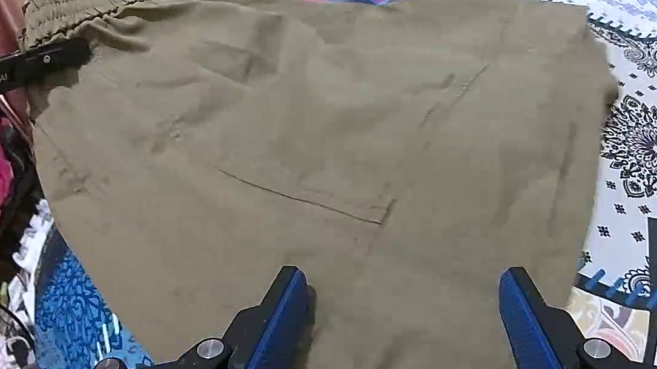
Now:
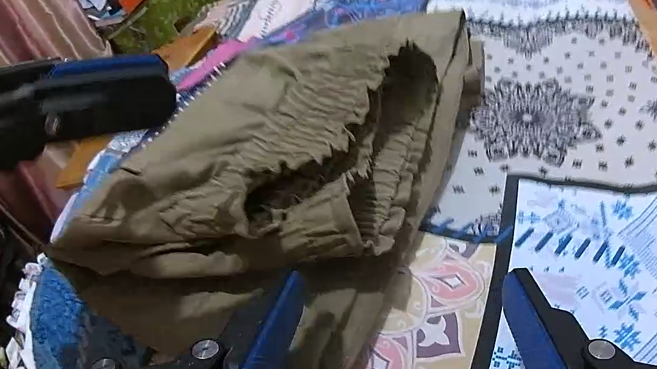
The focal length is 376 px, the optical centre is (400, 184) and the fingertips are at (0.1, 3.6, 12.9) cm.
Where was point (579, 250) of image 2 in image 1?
out of view
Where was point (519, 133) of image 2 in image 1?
[652, 168]
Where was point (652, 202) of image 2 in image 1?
out of view
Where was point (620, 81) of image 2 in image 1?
out of view
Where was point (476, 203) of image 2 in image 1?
[622, 251]
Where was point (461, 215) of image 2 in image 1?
[611, 266]
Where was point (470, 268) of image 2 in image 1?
[626, 340]
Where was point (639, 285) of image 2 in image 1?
out of view
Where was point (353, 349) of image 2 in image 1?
out of view
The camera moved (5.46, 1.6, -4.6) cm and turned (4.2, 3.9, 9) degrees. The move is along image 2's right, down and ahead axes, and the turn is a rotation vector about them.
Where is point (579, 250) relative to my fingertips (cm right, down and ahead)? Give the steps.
In image 1: out of view, so can't triangulate
Estimated depth ≈ 16.5 cm
Right of the camera ≈ 8.6 cm
Down from the camera ≈ 3.2 cm
From the fingertips = (right, down, depth) − fingertips = (8.6, 3.2, 16.5) − (0.1, 3.6, 12.9) = (8.5, -0.4, 3.6) cm
If I closed now, would that point be between the fingertips? no
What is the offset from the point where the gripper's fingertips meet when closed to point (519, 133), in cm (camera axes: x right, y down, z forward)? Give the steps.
In image 1: (652, 168)
Lens distortion: too large to triangulate
Estimated depth ≈ 24.2 cm
Right of the camera ≈ 8.0 cm
Down from the camera ≈ -3.4 cm
From the fingertips = (right, down, depth) − fingertips = (8.0, -3.4, 24.2) − (0.1, 3.6, 12.9) = (7.9, -7.0, 11.3) cm
If I closed now, would that point be between the fingertips? no
